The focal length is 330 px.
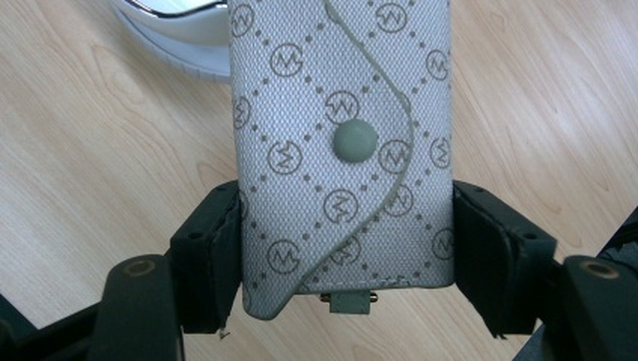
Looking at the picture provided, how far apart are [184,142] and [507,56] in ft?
0.93

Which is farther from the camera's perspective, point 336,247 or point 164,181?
point 164,181

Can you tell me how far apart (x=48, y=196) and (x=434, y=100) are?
0.23 meters

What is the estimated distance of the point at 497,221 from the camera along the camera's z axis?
7.4cm

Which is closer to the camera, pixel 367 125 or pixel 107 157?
pixel 367 125

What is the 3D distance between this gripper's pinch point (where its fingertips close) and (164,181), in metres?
0.15

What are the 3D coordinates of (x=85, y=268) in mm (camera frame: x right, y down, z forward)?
(-145, 55, 201)

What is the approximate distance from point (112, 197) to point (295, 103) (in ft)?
0.59

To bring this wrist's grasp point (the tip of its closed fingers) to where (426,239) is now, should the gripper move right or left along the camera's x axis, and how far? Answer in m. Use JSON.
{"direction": "right", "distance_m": 0.020}

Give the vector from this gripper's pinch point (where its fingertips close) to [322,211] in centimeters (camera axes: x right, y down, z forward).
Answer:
(-0.8, 0.1, -3.0)

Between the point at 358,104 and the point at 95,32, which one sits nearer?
the point at 358,104

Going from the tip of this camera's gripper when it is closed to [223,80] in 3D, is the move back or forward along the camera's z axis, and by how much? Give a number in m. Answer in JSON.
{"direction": "forward", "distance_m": 0.106}

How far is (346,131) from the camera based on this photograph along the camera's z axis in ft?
0.27

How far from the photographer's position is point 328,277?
0.278ft

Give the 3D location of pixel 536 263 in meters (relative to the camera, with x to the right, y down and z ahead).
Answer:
(0.044, 0.017, 0.066)

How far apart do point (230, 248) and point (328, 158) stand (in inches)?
1.28

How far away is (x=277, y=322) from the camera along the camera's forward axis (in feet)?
0.76

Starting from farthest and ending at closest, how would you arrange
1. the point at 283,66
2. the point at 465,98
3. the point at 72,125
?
the point at 465,98 > the point at 72,125 > the point at 283,66

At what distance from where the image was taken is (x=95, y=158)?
0.20 metres

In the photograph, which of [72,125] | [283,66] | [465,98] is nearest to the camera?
[283,66]

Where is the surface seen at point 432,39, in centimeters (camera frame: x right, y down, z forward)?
(2.9, -3.6, 8.3)

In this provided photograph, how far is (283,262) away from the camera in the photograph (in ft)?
0.27

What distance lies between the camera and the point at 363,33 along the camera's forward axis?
0.08m

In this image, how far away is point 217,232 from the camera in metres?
0.07

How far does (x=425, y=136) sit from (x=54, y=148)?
0.22m

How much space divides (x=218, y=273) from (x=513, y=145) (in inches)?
11.70

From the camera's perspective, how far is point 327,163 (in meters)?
0.08
